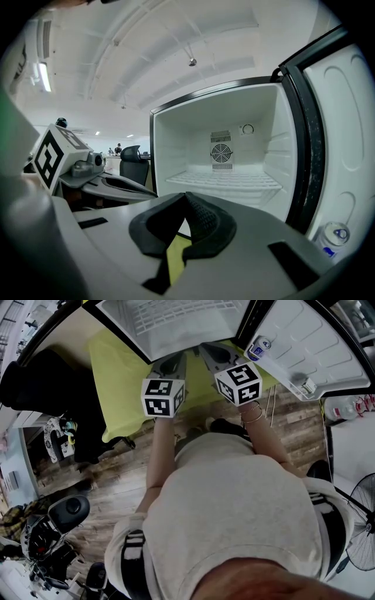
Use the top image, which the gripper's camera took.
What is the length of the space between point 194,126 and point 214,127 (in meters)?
0.09

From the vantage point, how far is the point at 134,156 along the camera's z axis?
2.641 ft

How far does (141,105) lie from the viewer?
3.48 metres

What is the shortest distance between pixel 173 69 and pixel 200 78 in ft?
3.08

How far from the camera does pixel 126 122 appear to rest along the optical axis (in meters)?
3.51

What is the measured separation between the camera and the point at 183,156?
42.4 cm

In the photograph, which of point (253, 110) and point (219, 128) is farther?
point (219, 128)

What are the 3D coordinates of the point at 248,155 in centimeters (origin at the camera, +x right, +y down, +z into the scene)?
(25.6, 2.8, 31.9)

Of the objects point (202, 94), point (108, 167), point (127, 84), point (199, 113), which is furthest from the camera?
point (127, 84)

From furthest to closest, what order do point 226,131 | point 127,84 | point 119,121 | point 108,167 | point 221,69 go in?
point 119,121, point 127,84, point 221,69, point 108,167, point 226,131

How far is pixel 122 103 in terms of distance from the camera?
322.5 cm

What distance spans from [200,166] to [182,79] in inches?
126.84

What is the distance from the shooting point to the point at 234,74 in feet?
6.93

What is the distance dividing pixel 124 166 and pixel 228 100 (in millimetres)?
1187

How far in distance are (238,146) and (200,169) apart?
0.21 metres

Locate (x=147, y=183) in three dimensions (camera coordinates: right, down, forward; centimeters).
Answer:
(-36.7, 32.2, 75.8)

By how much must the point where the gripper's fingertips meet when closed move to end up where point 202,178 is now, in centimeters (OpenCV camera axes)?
(6.7, 5.7, 20.2)

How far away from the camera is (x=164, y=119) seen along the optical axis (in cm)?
30.9

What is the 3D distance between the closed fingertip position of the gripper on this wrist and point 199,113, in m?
0.25

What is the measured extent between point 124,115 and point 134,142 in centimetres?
138.3

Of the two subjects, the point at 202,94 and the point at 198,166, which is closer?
the point at 202,94

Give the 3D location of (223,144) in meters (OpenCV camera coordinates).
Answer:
(0.163, -0.019, 0.372)

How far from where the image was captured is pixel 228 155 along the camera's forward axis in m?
0.36

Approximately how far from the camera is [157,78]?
2.44m

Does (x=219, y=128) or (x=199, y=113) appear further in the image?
(x=219, y=128)

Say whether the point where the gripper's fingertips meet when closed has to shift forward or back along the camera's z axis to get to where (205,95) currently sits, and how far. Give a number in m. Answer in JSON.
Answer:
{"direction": "forward", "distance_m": 0.092}

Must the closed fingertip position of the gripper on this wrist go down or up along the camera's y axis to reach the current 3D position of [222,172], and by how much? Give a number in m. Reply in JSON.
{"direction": "down", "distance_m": 0.051}
